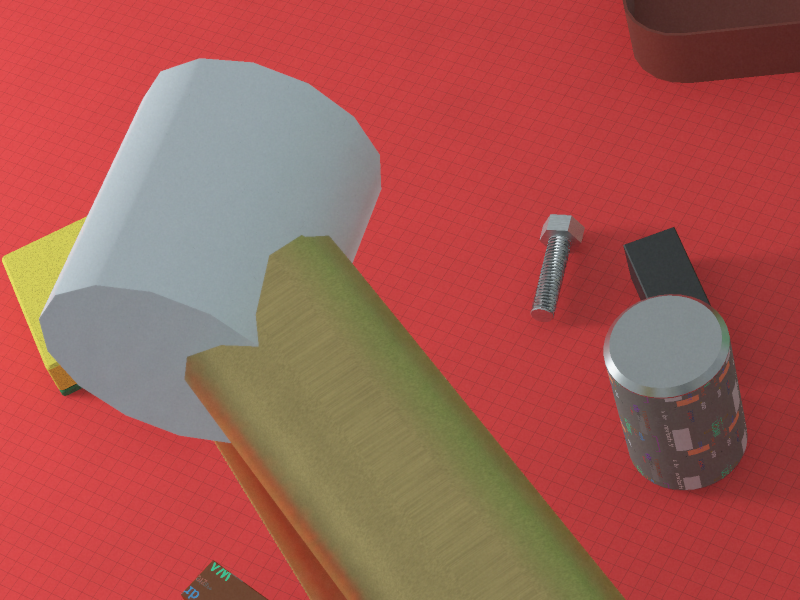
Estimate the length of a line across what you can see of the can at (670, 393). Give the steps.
True size: about 7.2 cm
Opposite edges: (617, 407), (736, 377)
Apparent size = sqrt((736 - 617)^2 + (407 - 377)^2) = 123 px
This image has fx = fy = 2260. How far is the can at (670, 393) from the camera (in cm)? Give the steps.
Depth = focal length * true size / apparent size = 2260 * 7.2 / 123 = 132.3 cm
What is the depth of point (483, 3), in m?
1.674
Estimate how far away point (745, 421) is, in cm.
138.9
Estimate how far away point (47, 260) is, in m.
1.571
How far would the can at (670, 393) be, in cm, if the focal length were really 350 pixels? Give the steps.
Depth = focal length * true size / apparent size = 350 * 7.2 / 123 = 20.5 cm
